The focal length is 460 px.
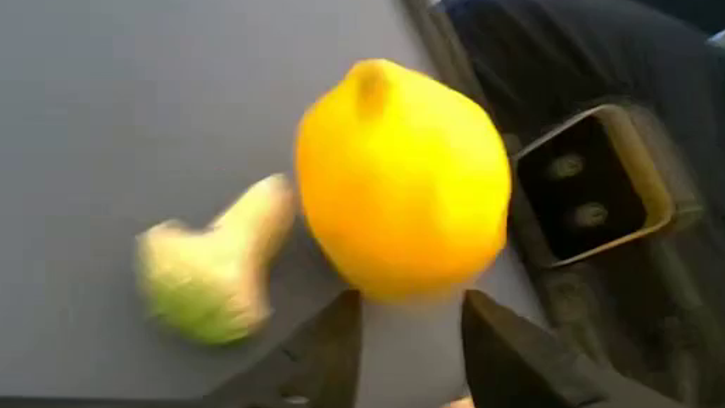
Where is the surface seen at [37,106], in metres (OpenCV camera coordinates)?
(-0.078, -0.024, 0.110)

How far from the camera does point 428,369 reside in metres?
0.13

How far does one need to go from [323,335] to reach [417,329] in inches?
2.57

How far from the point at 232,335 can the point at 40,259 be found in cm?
4.4

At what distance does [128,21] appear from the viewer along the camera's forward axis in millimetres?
133

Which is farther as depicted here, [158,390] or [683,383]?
[683,383]

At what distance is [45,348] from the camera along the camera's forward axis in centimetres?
9.0

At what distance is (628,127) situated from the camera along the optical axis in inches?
5.34

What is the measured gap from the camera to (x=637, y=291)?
0.471 feet

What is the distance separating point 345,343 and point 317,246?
5.4 cm

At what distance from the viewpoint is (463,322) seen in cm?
9.8

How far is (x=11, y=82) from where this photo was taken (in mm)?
110

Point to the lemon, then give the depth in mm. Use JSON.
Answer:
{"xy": [400, 179], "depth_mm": 86}

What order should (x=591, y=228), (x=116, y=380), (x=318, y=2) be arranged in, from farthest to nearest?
(x=318, y=2) > (x=591, y=228) > (x=116, y=380)

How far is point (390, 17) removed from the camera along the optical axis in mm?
198

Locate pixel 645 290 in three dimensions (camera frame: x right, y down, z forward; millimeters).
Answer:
(89, 27, 141)

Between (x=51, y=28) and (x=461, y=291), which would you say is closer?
(x=51, y=28)

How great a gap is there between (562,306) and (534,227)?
3.1 cm
